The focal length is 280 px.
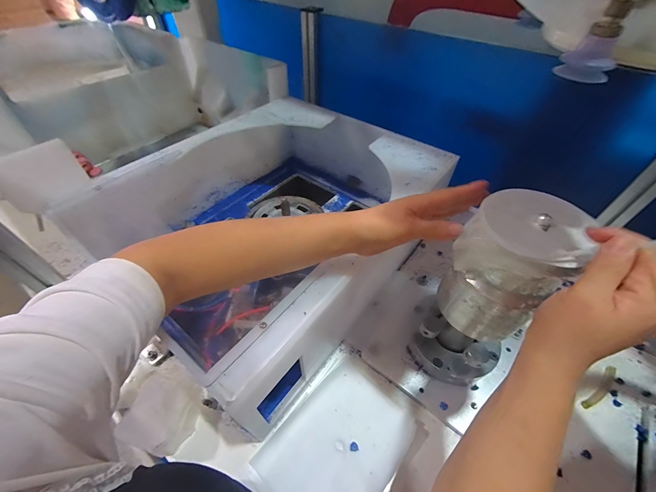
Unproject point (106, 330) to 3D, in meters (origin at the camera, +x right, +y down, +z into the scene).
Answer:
(-0.157, 0.060, 0.202)

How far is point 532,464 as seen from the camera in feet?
0.744

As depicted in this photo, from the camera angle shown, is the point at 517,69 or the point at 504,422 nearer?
the point at 504,422

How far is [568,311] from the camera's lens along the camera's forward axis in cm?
21.9

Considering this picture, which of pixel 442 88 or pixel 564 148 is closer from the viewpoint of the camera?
pixel 564 148

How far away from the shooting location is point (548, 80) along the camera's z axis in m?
0.661

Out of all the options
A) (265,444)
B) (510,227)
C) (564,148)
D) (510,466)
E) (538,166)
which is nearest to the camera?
(510,466)

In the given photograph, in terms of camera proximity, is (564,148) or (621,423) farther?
(564,148)

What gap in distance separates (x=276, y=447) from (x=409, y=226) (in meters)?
0.353

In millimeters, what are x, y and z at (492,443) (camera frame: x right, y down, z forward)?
(143, 172, 245)

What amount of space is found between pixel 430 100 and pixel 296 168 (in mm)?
442

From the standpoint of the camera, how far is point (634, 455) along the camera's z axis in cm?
39.3

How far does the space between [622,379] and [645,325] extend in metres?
0.400

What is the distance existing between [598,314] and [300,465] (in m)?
0.379

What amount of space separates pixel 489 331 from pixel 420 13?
2.503 feet

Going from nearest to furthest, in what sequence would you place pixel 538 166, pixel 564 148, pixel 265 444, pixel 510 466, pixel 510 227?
pixel 510 466 → pixel 510 227 → pixel 265 444 → pixel 564 148 → pixel 538 166

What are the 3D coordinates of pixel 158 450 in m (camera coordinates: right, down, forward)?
(-0.216, 0.261, 0.361)

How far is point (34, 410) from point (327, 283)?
0.259m

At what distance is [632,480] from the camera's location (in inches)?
14.77

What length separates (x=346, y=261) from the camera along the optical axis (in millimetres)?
374

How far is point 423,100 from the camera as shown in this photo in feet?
2.740

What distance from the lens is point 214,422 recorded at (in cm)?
41.6

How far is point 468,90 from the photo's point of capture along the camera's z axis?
78.0 cm
